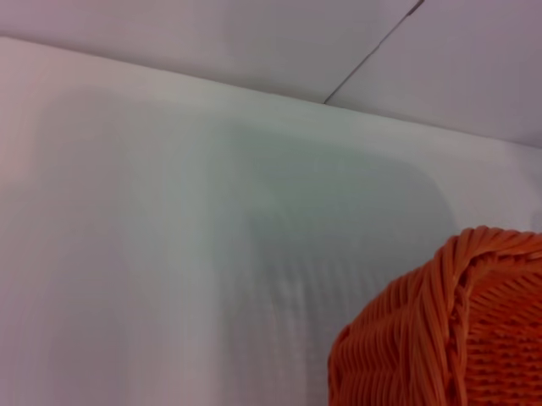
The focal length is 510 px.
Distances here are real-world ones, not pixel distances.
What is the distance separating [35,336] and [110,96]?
0.512ft

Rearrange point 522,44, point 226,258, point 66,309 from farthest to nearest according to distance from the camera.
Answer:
point 522,44, point 226,258, point 66,309

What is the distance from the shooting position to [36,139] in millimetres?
297

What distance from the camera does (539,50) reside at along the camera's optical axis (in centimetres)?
40.4

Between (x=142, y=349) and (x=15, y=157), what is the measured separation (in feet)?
0.414

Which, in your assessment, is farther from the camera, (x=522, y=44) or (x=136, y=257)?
(x=522, y=44)

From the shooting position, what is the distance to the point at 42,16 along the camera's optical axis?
317 millimetres

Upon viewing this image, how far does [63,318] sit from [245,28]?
0.717 ft

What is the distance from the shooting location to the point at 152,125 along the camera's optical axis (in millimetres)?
339

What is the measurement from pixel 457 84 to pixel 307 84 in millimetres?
129

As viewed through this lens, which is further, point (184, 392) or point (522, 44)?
point (522, 44)

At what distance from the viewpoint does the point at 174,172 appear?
33.2 centimetres

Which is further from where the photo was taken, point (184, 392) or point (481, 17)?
point (481, 17)

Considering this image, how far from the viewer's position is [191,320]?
0.973ft

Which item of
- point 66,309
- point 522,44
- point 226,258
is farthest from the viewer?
point 522,44

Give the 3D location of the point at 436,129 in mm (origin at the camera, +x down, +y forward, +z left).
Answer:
(-72, 497, -164)

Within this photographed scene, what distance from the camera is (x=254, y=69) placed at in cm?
39.2

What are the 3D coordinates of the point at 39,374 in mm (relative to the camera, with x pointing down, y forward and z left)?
(81, 248, 107)

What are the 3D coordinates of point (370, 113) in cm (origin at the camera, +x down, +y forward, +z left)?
(-8.2, 46.5, -9.5)

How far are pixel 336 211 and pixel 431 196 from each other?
0.110 m

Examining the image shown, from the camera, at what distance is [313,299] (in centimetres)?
34.4

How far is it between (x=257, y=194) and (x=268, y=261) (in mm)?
49

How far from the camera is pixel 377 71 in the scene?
1.335ft
